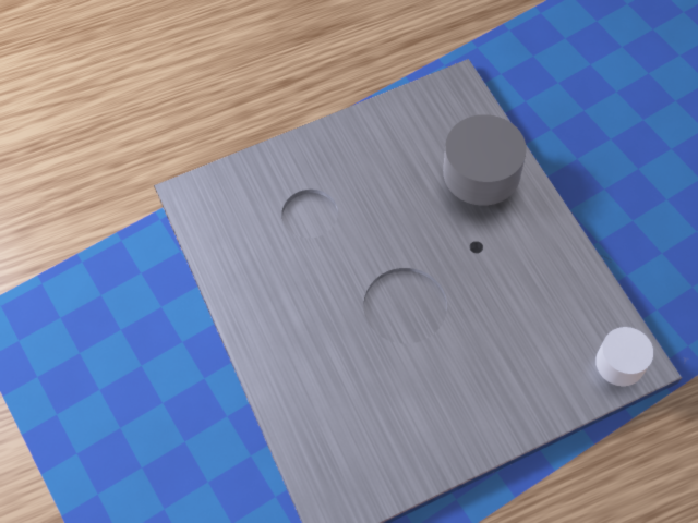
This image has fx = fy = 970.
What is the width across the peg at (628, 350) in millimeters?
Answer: 23
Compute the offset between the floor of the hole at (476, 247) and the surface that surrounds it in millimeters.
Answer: 7
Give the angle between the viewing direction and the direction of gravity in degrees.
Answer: 27
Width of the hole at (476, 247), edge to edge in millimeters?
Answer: 7
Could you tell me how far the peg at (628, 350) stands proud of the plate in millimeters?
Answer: 17
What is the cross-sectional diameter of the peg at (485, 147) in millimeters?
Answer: 41
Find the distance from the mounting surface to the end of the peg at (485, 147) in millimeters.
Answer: 23
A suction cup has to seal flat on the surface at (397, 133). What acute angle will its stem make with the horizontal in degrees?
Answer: 90
